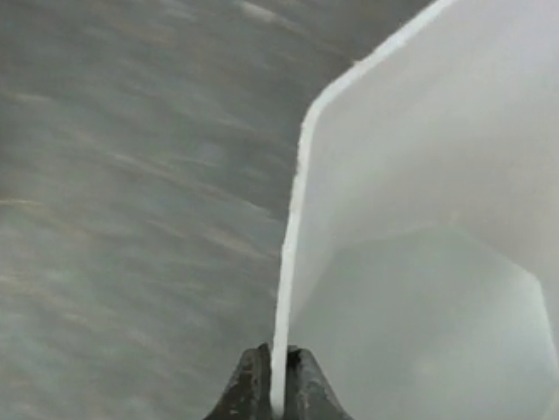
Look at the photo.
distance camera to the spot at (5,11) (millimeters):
408
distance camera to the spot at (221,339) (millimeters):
392
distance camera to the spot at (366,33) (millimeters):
422
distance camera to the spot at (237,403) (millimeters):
109
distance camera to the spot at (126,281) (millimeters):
393
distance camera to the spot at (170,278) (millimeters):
395
